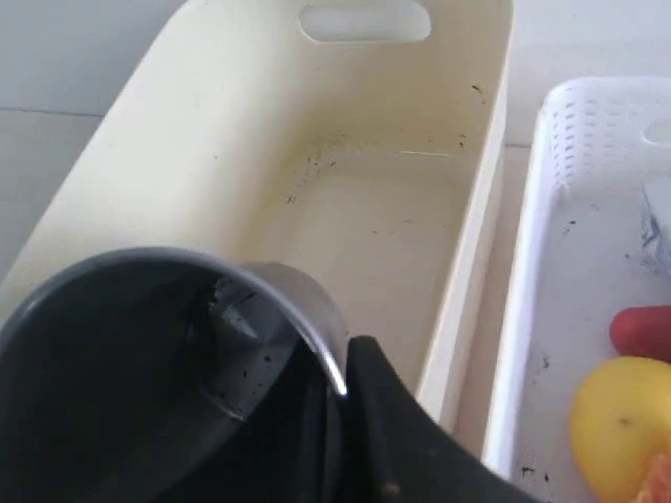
camera range to the point at (40, 441) = 11.3 cm
camera range to the point at (44, 151) = 50.6 cm
camera range to the point at (87, 323) = 12.1 cm
